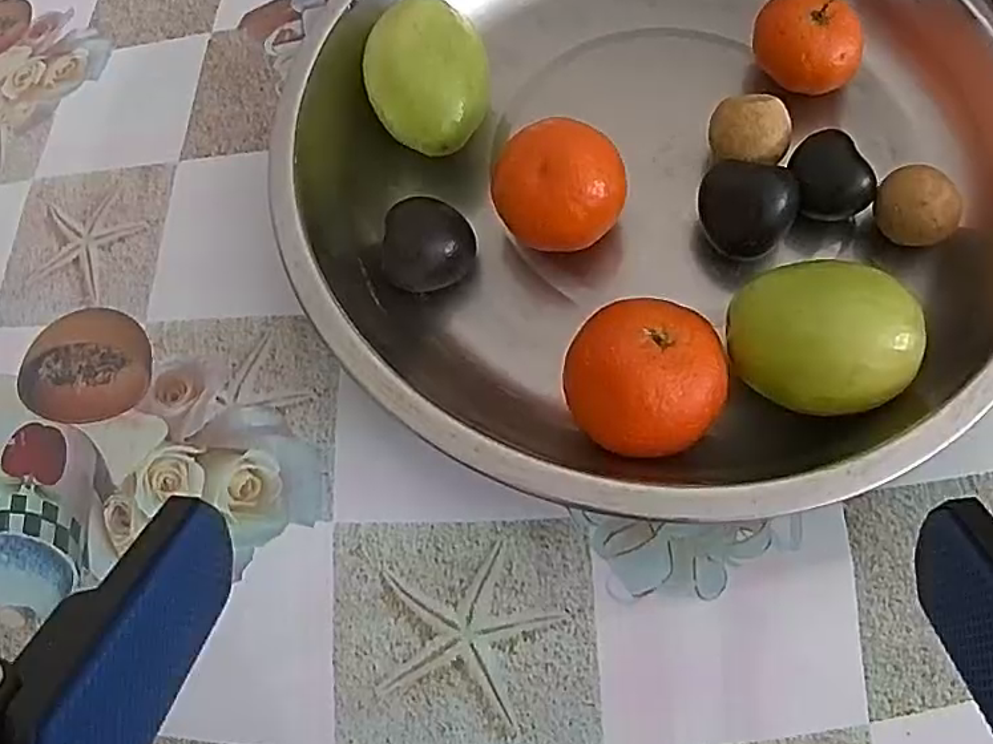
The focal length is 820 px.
- If the photo is flipped horizontally, on which side of the orange at x=641, y=363 would the tangerine at x=811, y=39 appear: right or left?
- Left.
- Rejecting the object shown higher in the frame, which of the orange at x=641, y=363 or the tangerine at x=811, y=39 would be chosen?
- The orange.
- Scanning upward from the bottom edge of the image, which of the orange at x=641, y=363 or the tangerine at x=811, y=39 do you hit first?
- The orange.
- A person stands opposite the camera, facing it. Is 'reach left from the tangerine at x=811, y=39' the right advice for getting the orange at x=641, y=363?
- No.
